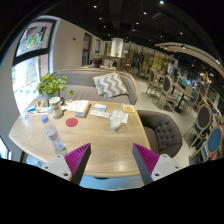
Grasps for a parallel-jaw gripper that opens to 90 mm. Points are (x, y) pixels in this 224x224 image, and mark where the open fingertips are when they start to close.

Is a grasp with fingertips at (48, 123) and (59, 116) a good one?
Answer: No

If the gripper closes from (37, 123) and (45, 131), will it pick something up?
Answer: No

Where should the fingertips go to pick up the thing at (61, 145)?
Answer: [[41, 127], [53, 121]]

